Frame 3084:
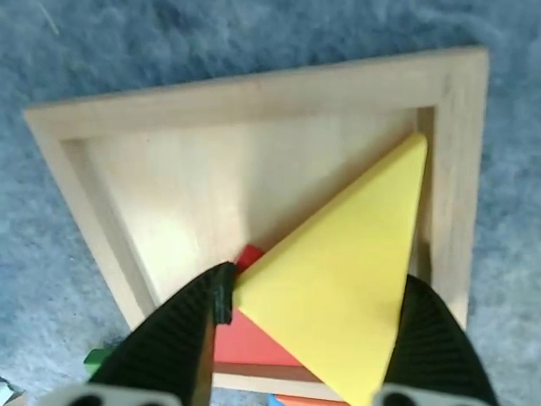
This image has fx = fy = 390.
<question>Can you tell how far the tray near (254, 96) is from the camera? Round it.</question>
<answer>The tray near (254, 96) sits about 0.09 metres away.</answer>
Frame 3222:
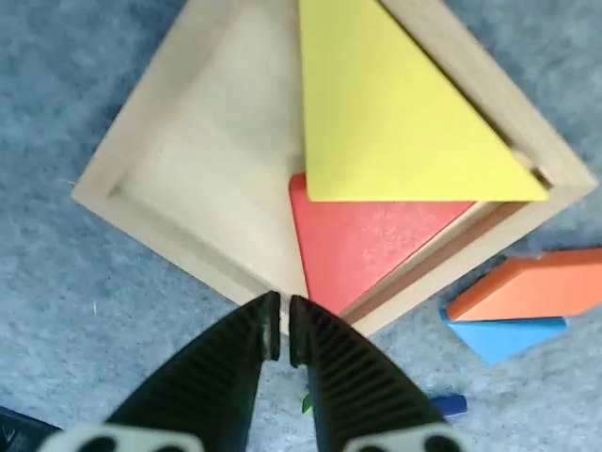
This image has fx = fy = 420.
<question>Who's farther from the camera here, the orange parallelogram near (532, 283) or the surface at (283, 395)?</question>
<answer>I'd go with the surface at (283, 395).</answer>
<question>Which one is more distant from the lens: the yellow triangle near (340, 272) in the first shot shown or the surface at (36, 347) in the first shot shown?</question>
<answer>The surface at (36, 347) in the first shot shown is deeper.</answer>
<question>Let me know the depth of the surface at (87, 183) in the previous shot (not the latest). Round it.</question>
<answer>It's about 0.12 metres away.</answer>
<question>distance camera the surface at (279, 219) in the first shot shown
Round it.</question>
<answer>About 0.11 metres from the camera.</answer>
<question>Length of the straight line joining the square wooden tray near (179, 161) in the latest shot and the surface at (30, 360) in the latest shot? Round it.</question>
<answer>The distance is about 0.15 metres.</answer>
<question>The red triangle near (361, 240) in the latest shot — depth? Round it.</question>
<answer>I'd say 0.14 metres.</answer>
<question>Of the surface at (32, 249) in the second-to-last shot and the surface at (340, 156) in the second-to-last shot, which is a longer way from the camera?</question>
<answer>The surface at (32, 249) in the second-to-last shot, by depth.</answer>
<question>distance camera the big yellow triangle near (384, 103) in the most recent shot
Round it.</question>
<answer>About 0.11 metres.</answer>
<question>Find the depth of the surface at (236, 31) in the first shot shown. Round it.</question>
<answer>About 0.09 metres from the camera.</answer>
